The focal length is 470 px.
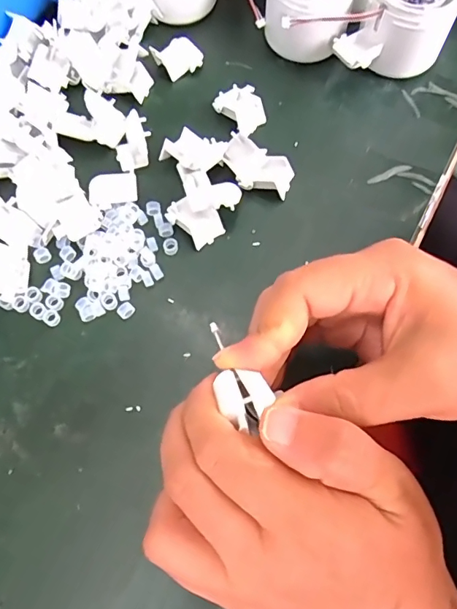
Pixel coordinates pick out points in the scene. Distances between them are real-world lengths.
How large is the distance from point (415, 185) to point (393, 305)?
15.4 cm

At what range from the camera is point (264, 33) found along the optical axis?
341 mm

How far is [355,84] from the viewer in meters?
0.332

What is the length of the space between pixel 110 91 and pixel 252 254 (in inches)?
6.07

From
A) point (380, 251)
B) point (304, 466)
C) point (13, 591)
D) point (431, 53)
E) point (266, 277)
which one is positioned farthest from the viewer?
point (431, 53)

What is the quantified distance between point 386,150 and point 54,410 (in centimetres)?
26.1

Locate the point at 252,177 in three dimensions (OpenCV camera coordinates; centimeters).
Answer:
(1.5, -8.2, 30.4)

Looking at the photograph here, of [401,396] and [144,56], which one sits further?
[144,56]

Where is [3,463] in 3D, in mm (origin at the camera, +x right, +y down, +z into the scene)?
(-117, 82, 244)

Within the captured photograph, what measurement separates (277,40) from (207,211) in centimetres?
14.4

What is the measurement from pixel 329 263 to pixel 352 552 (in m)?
0.104

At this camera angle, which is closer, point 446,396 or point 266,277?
point 446,396

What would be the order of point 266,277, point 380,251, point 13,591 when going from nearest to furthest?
point 380,251
point 13,591
point 266,277

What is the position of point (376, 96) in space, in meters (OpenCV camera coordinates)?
(0.104, -0.146, 0.331)

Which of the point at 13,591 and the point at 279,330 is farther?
the point at 13,591

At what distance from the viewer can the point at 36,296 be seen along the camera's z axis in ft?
0.900

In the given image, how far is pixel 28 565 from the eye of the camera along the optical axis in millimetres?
228

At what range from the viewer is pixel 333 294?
179mm

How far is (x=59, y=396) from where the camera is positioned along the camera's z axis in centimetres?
25.7

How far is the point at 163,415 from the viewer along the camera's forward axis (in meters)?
0.253

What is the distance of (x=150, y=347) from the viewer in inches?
10.45

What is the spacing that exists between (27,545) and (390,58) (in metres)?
0.365

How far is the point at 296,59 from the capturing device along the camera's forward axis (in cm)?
34.0
